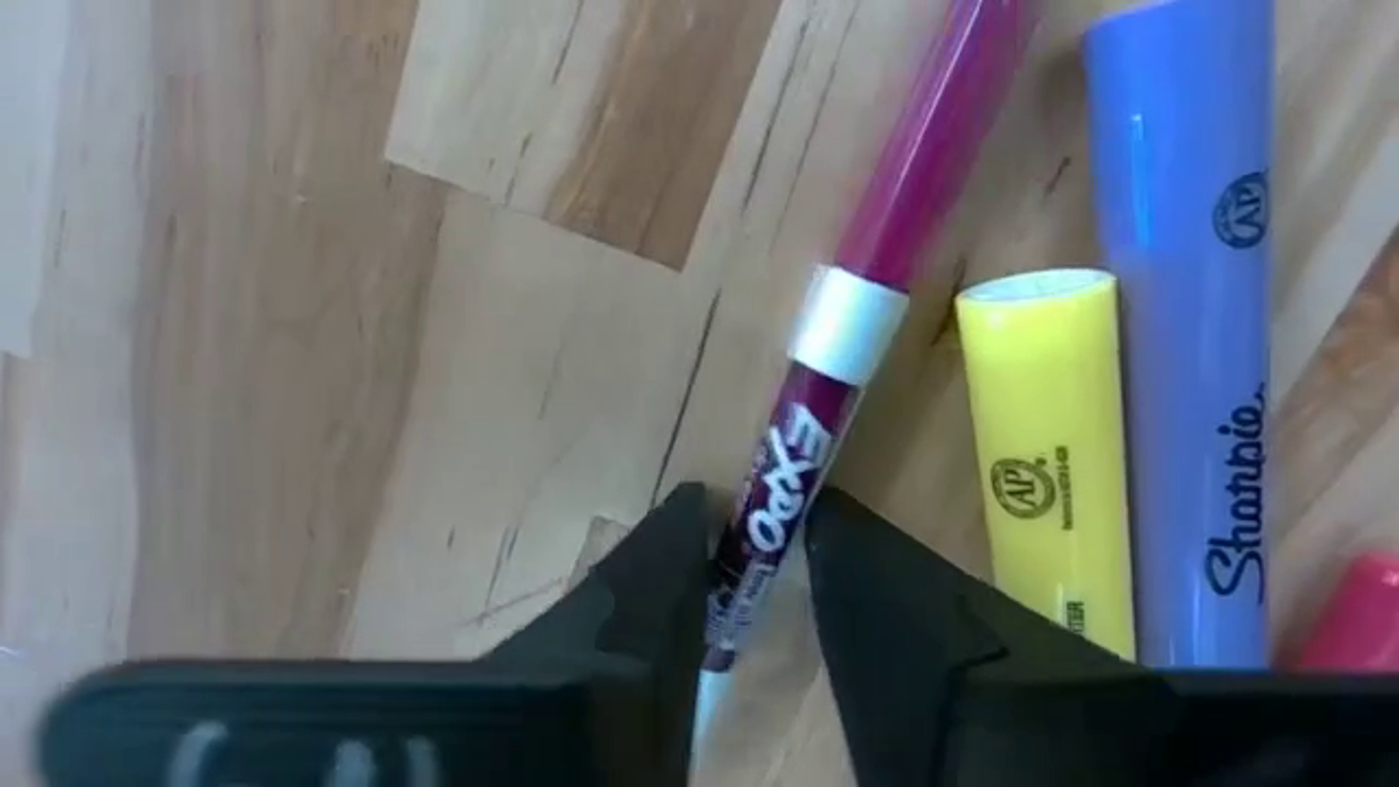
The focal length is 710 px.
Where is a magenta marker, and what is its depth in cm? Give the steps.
Position in the image: (857, 298)
Opposite edges: (795, 335), (873, 370)
Size in pixels = sqrt((873 - 795)**2 + (370 - 335)**2) = 85 px
Actual size ~ 1.0 cm
Depth = focal length * actual size / size in pixels = 710 * 1.0 / 85 = 8.4 cm
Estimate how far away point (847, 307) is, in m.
0.082
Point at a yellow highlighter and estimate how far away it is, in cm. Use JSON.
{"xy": [1037, 318], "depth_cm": 7.5}
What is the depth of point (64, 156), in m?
0.093
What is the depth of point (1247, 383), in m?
0.075
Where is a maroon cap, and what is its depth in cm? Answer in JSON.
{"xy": [1352, 645], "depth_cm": 9.7}
